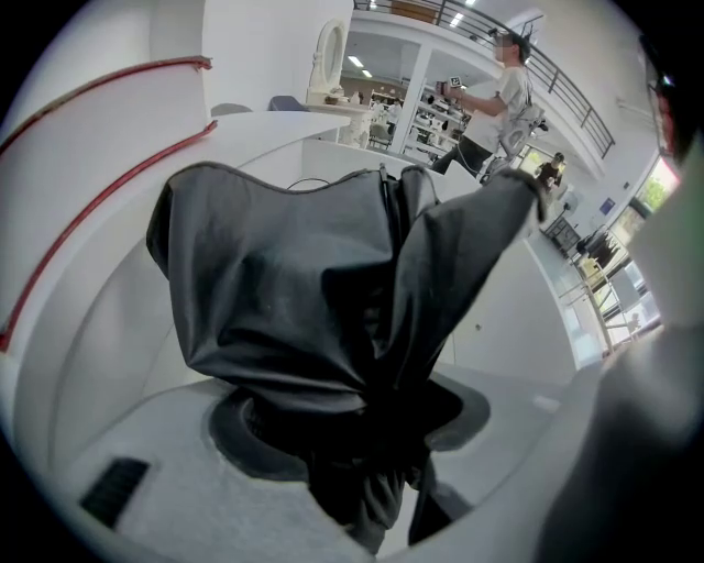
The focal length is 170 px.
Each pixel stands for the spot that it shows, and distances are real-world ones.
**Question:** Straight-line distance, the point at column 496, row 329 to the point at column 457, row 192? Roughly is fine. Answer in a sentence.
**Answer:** The real-world distance between the point at column 496, row 329 and the point at column 457, row 192 is approximately 23 cm.

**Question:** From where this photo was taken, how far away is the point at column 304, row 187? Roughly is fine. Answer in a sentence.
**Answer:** The camera sees the point at column 304, row 187 at a depth of 30 cm.

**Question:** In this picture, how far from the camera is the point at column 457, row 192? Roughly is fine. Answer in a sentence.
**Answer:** The point at column 457, row 192 appears at a camera distance of 23 cm.

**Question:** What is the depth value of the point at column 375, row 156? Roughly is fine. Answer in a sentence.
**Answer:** The point at column 375, row 156 appears at a camera distance of 27 cm.

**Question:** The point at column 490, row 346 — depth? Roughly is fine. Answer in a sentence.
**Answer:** Seen from the camera, the point at column 490, row 346 lies at a depth of 11 cm.

